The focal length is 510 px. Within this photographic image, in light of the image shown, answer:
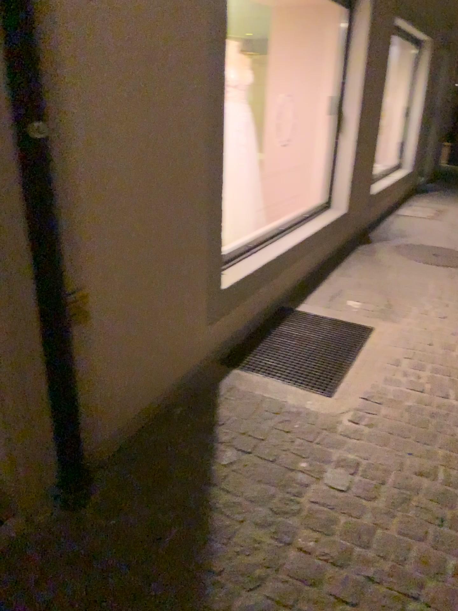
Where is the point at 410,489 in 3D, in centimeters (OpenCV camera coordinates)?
(68, 71, 189)

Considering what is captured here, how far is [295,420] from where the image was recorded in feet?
7.48

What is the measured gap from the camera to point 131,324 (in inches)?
81.7

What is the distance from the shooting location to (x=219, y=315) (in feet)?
9.48

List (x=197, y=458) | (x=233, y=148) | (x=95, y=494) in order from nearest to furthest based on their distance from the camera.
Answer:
1. (x=95, y=494)
2. (x=197, y=458)
3. (x=233, y=148)

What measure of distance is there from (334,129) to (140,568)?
12.9 feet

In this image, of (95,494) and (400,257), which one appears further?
(400,257)

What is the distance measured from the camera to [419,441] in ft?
7.05

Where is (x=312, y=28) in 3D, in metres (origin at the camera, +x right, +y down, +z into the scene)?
(0.70, -2.24, 4.20)

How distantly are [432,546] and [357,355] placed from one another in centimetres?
131

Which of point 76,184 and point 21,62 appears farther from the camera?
point 76,184

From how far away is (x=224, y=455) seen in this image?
2.04 metres

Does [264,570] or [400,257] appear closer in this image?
[264,570]

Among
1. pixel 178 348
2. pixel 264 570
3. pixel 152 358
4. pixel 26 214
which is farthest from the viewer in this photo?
pixel 178 348

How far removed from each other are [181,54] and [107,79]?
1.62 ft

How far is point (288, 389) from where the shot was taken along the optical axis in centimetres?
253

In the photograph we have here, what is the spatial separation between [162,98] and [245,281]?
1.38m

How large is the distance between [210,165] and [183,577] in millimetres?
1733

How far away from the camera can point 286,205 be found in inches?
165

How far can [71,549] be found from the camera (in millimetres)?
1600

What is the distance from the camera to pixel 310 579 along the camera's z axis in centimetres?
153

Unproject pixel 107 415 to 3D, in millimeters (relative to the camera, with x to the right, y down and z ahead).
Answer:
(-489, 472, 2049)

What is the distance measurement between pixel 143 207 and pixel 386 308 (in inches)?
84.1
